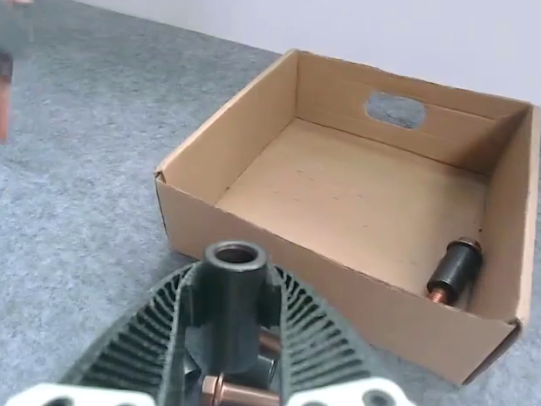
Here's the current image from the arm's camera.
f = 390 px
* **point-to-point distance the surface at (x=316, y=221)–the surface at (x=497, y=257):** 0.110m.
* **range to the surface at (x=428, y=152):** 0.323m.
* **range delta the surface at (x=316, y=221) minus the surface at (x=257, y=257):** 0.156m.
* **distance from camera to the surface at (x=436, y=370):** 0.197m.
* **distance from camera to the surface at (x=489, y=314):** 0.184m.
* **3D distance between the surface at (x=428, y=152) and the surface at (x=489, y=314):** 0.171m.
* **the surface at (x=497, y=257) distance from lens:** 0.210m.
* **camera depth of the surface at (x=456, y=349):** 0.179m.
